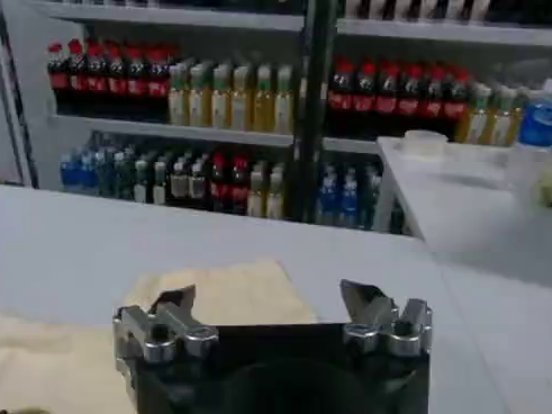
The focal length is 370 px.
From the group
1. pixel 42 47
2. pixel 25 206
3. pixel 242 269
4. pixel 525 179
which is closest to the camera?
pixel 242 269

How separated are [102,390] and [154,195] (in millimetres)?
1162

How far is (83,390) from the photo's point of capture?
0.268m

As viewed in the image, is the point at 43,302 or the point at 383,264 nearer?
the point at 43,302

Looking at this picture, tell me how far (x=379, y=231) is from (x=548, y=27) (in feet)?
2.535

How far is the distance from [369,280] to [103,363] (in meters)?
0.284

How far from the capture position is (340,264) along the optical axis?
17.79 inches

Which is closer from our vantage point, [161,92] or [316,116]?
[316,116]

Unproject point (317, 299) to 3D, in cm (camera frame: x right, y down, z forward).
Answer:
(4.3, 9.7, 38.9)

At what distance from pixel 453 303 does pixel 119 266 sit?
0.369 meters

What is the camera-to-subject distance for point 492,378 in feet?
1.030

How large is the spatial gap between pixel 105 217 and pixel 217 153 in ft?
3.315

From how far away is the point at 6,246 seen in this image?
0.428 m

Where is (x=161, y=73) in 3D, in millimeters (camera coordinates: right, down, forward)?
(-384, -445, 1234)

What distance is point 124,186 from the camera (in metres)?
1.376

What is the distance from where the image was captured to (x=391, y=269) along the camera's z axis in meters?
0.454

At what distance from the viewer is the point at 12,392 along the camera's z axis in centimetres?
26.1

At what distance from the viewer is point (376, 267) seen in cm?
45.4

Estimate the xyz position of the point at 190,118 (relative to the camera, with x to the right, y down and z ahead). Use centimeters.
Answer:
(-29.3, -30.1, 126.8)

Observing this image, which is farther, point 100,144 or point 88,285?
point 100,144

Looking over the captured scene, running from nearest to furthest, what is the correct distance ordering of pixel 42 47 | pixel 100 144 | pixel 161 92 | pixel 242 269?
pixel 242 269 → pixel 161 92 → pixel 100 144 → pixel 42 47

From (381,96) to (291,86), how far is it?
28.8 cm

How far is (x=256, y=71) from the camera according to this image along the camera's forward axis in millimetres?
1278
